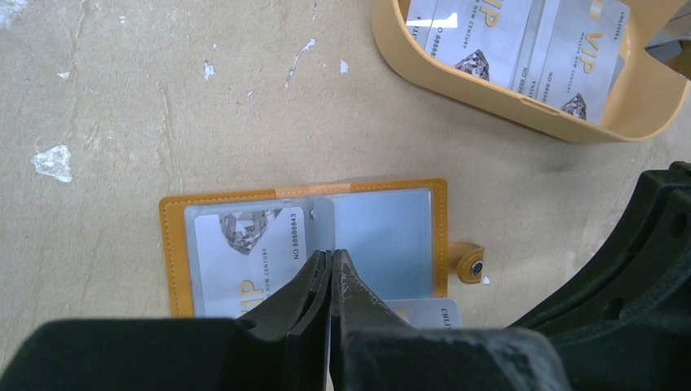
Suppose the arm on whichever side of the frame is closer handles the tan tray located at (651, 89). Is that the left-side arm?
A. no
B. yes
A
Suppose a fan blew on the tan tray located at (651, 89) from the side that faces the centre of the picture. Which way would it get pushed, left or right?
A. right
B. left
A
